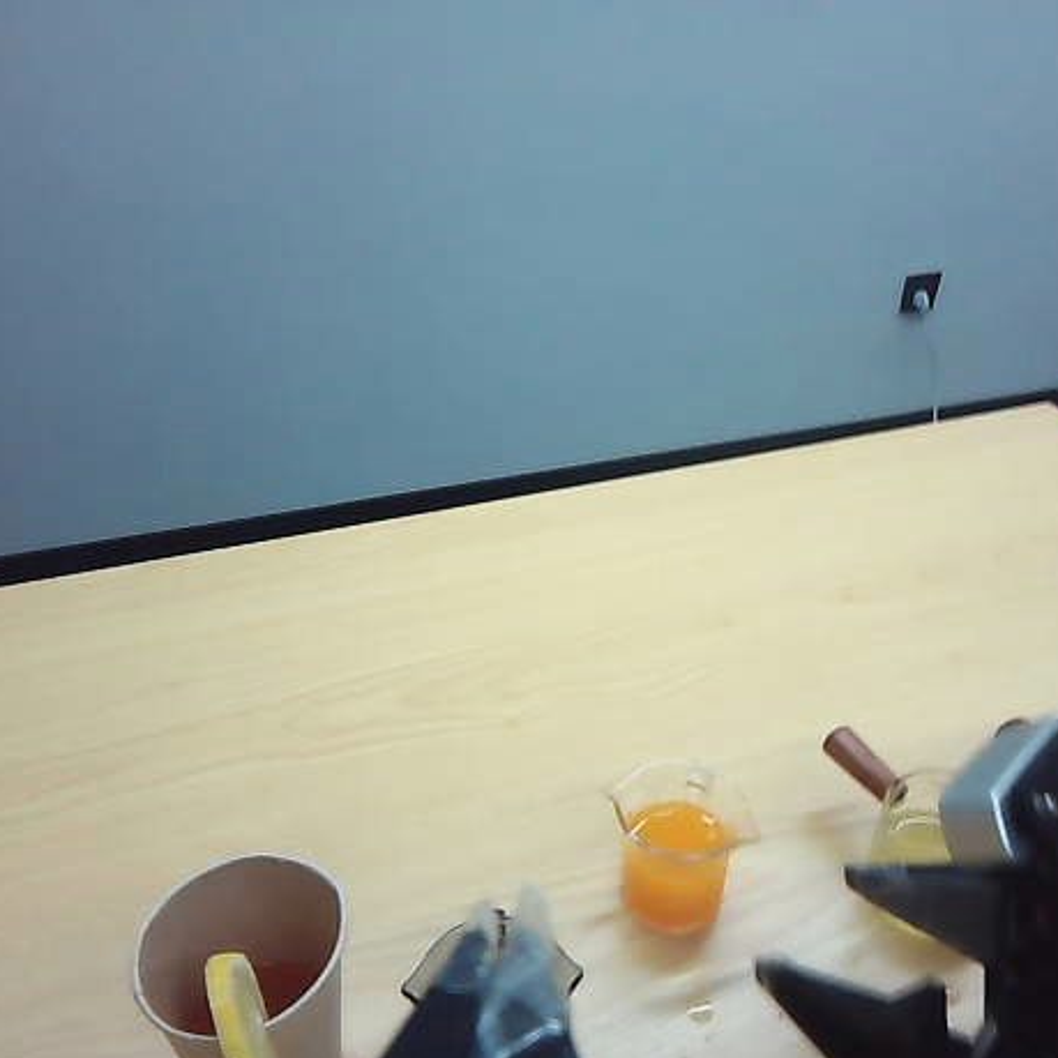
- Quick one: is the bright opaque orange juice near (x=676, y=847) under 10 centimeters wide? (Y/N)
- Y.
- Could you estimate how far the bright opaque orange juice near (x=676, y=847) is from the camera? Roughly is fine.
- 49 centimeters or so.
